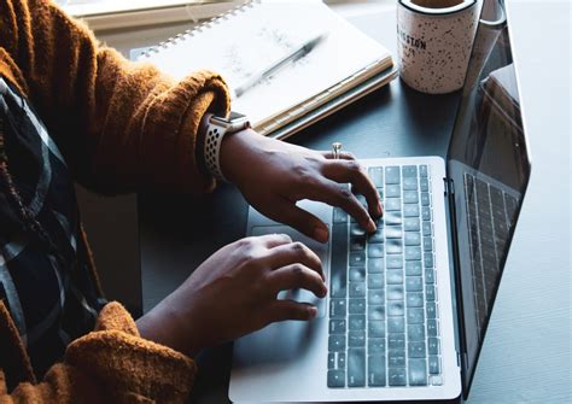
1. how long the spacebar key at (339, 261) is? No need to be exact.
Approximately 0.1 meters.
2. What's the distance between the pen at (279, 64) and the laptop hinge at (457, 276)? No need to be exact.
Approximately 0.5 meters.
3. Estimate the camera's range to the laptop hinge. No need to be exact.
Approximately 1.5 meters.
4. Which one is more distant from the lens: the pen or the laptop keyboard at (385, 288)?
The pen.
5. Estimate which is larger: the laptop keyboard at (385, 288) or the pen.
The laptop keyboard.
6. 0.025 meters of clearance, enough for the pen? Yes or no?
Yes.
